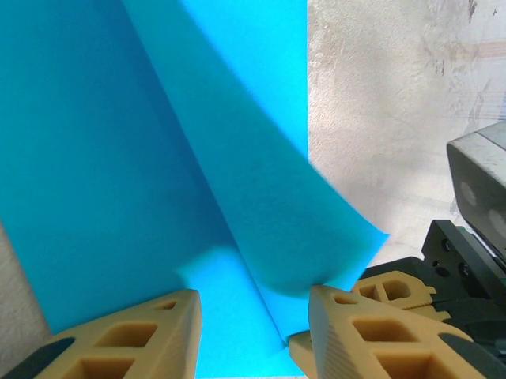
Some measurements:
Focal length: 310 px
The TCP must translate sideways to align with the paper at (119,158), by 3.1 cm left.
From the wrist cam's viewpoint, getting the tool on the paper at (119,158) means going up.
